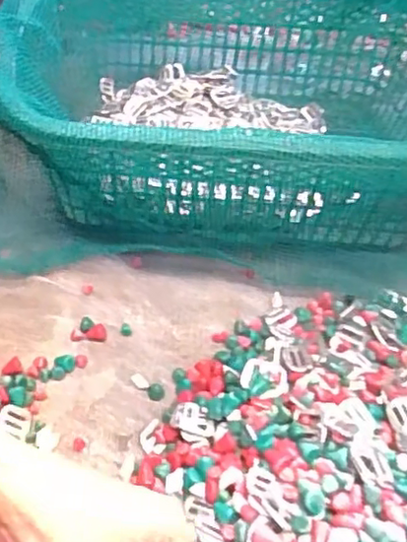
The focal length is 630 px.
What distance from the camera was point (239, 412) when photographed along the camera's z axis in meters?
0.495

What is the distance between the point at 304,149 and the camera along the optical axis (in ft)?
1.635

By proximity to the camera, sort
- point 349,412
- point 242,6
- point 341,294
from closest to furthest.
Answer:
point 349,412 < point 341,294 < point 242,6

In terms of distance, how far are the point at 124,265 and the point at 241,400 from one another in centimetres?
17.5

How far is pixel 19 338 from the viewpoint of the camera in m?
0.538

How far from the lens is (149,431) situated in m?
0.500

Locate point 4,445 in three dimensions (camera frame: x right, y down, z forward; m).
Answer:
(-0.091, 0.079, 0.287)

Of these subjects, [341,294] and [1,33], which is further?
[341,294]

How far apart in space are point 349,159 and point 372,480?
9.27 inches

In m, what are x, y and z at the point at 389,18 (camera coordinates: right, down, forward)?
(0.229, -0.313, 0.771)

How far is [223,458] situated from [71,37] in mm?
523

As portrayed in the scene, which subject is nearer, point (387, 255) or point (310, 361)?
point (310, 361)

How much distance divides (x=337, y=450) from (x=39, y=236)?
336mm

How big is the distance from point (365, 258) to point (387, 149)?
152 millimetres

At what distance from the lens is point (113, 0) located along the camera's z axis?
72.2 centimetres

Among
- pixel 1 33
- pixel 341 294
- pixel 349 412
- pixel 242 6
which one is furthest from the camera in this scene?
pixel 242 6

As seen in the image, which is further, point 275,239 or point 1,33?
point 275,239

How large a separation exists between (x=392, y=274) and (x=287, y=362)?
15.9cm

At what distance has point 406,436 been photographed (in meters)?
0.483

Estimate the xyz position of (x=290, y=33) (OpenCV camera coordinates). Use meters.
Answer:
(0.110, -0.304, 0.787)

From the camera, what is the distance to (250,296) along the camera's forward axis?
1.987 feet

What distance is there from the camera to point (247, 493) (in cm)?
43.3

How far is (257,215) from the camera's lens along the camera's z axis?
0.633m
